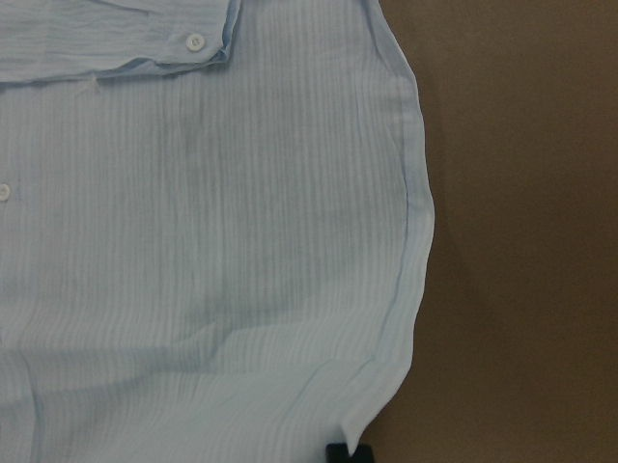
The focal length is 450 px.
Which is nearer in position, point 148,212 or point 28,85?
point 148,212

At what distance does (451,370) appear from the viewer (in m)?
0.26

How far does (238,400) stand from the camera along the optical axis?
237 millimetres

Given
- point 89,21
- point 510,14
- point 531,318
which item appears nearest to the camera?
point 531,318

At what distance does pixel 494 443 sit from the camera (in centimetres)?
25.5

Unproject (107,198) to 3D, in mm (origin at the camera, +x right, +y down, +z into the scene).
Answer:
(-138, -22, 304)

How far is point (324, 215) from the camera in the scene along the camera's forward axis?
0.28 metres

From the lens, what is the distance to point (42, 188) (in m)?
0.31

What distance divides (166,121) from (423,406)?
0.25 m

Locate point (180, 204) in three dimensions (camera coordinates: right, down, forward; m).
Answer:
(-0.086, -0.017, 0.296)

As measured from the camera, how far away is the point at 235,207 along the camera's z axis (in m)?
0.29

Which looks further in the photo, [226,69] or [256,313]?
[226,69]

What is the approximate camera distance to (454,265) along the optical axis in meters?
0.27

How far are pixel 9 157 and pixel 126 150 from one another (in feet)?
0.30

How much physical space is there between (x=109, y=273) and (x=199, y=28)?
0.18m

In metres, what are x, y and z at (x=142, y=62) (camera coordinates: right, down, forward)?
(-0.117, -0.117, 0.311)

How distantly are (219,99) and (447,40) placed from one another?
0.502 ft

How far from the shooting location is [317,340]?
0.867ft

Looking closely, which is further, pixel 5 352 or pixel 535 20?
pixel 5 352

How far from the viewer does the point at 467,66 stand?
0.919 feet

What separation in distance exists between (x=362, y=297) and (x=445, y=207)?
0.07 m

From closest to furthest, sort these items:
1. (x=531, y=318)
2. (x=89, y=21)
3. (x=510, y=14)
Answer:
(x=531, y=318), (x=510, y=14), (x=89, y=21)

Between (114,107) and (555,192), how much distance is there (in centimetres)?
29.3
